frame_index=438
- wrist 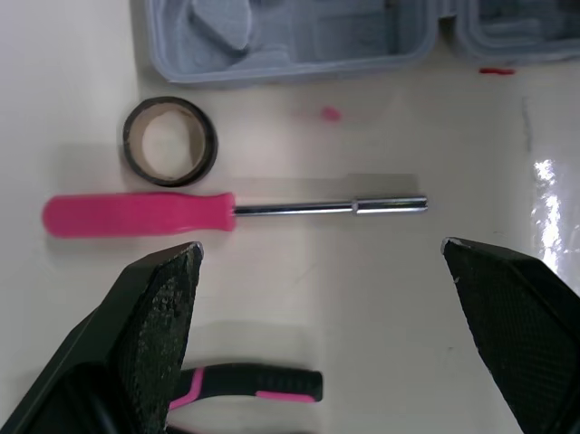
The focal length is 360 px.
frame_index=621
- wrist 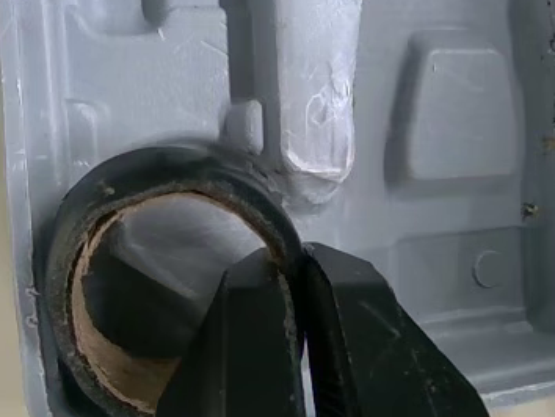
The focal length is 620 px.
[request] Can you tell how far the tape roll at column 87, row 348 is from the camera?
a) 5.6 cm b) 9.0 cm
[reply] b) 9.0 cm
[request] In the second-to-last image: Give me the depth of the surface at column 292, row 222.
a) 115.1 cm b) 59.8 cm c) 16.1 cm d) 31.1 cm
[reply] c) 16.1 cm
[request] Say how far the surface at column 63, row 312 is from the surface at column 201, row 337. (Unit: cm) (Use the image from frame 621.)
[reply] 2.4 cm
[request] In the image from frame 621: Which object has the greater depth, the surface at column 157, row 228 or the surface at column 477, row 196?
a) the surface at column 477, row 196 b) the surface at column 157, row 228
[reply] a) the surface at column 477, row 196
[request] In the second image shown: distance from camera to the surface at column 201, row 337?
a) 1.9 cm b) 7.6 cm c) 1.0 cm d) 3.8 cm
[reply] b) 7.6 cm
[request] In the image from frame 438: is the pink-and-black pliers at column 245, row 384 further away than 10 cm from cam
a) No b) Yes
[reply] b) Yes
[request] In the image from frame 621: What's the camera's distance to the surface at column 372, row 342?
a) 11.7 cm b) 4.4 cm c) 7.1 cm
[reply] c) 7.1 cm
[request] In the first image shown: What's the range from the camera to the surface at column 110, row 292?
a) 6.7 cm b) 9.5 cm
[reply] a) 6.7 cm
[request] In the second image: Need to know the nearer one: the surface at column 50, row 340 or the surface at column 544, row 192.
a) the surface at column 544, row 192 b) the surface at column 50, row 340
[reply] b) the surface at column 50, row 340
